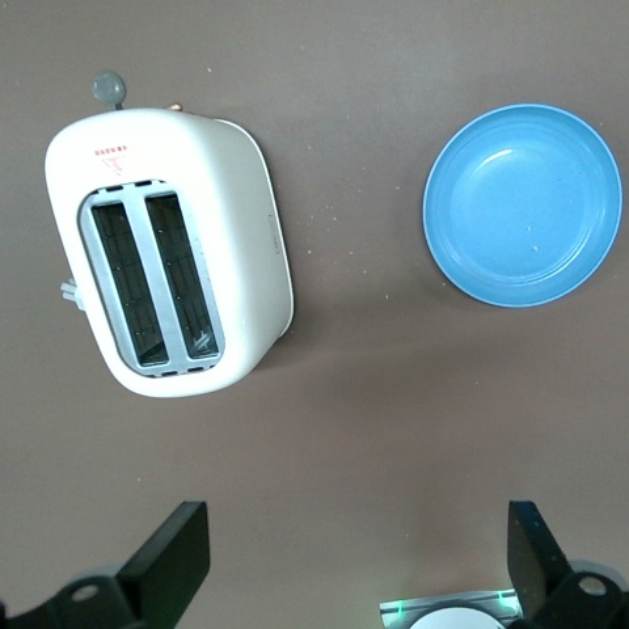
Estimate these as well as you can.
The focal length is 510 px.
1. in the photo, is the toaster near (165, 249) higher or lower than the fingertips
Higher
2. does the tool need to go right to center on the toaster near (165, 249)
Nope
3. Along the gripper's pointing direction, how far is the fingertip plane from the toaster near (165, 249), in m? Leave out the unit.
0.241
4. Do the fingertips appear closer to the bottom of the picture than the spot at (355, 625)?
Nope
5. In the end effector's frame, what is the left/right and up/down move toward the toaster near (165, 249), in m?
0.167 to the left / 0.097 up
